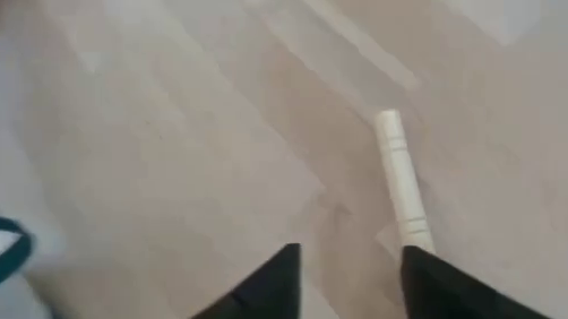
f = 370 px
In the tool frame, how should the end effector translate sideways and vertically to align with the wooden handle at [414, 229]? 4.4 centimeters to the right and 3.7 centimeters down
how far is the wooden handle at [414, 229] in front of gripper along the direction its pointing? 10.1 centimeters
